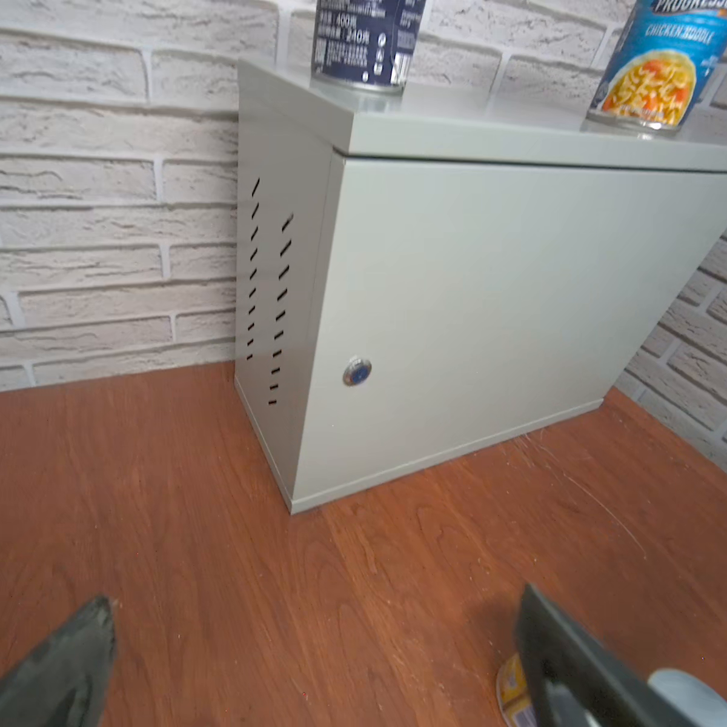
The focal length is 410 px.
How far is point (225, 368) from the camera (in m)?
0.597
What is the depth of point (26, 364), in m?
0.525
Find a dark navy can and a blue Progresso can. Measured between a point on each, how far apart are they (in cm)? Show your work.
Dark navy can: pixel (365, 31), depth ≈ 26.7 cm
Blue Progresso can: pixel (676, 34), depth ≈ 34.7 cm
Difference across the image ≈ 28.0 cm
Depth difference = 34.7 - 26.7 = 8.0 cm
Total distance = √(difference across the image² + depth difference²) = √(28.0² + 8.0²) = 29.1 cm
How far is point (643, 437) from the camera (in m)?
0.615
